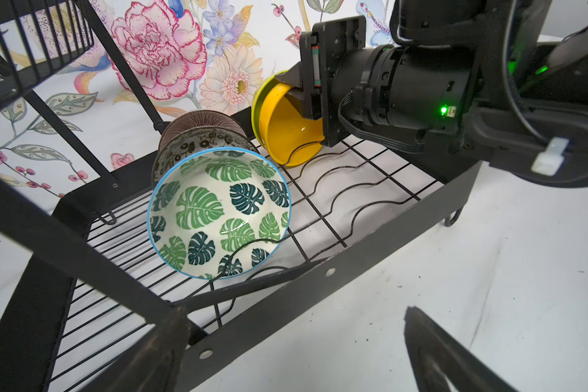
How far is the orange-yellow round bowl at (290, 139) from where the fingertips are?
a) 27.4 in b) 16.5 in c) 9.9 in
c)
